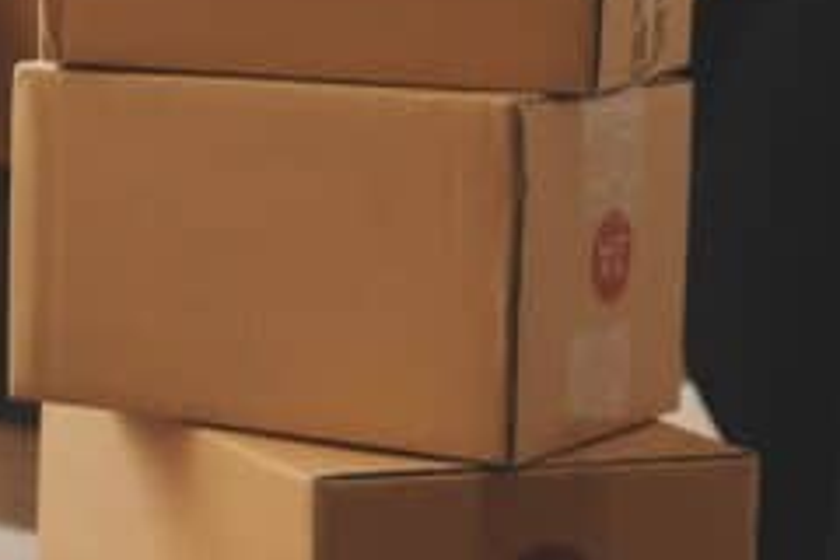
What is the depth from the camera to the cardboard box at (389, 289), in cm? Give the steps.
Edges: (9, 255), (684, 276)
Actual size across the view ~ 26.6 cm
Apparent size = sqrt((684 - 9)**2 + (276 - 255)**2) = 675 px
Focal length ~ 2680 px
Distance from the camera = focal length * actual size / apparent size = 2680 * 26.6 / 675 = 105.6 cm
